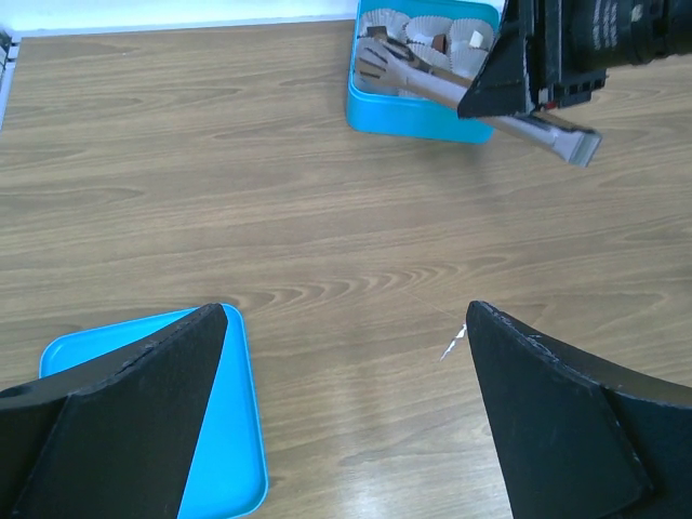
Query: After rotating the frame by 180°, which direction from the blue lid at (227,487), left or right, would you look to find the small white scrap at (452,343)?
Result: left
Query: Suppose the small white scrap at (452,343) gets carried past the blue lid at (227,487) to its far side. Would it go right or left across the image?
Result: left
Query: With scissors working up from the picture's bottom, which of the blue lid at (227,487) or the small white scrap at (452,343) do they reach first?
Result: the blue lid
